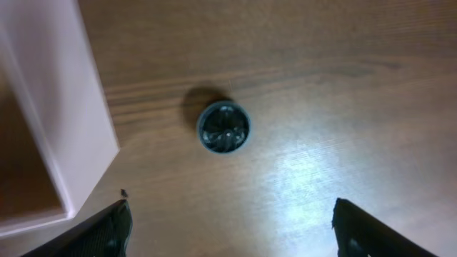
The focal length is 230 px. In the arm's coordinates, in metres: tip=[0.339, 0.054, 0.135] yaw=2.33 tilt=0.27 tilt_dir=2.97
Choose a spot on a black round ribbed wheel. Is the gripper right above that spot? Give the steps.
Black round ribbed wheel: at (224, 121)
Going straight down, the gripper lands at: (197, 129)
Error right in the image: about 0.025 m
Error up in the image: about 0.007 m
Image right, in the arm's axes = (cos(yaw), sin(yaw)) = (cos(2.33), sin(2.33)) = (-0.688, 0.725)
Image up, in the arm's axes = (-sin(yaw), cos(yaw)) = (-0.725, -0.688)
Move = error right * image right + error up * image up = 0.025 * (-0.688, 0.725) + 0.007 * (-0.725, -0.688) = (-0.022, 0.013) m
Goal = tip + move = (0.339, 0.054) + (-0.022, 0.013) = (0.317, 0.067) m
Length of the move = sqrt((-0.022)^2 + 0.013^2) = 0.026 m
Lined up (within 0.02 m)? 0.026 >= 0.02, so no
